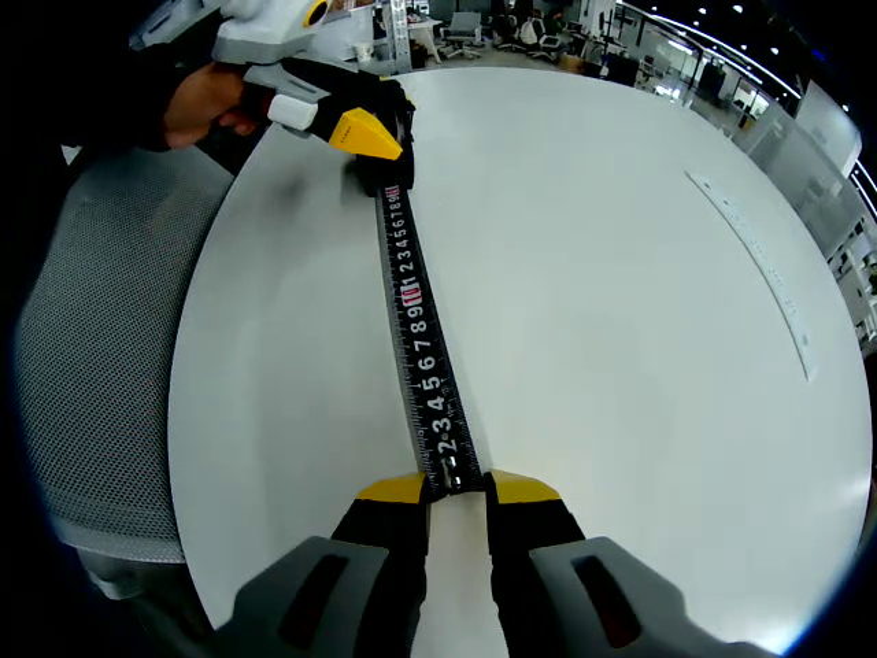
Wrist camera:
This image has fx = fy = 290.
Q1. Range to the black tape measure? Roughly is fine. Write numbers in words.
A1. One hundred twenty-eight millimetres.

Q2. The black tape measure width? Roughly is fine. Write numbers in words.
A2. Twenty-four millimetres.

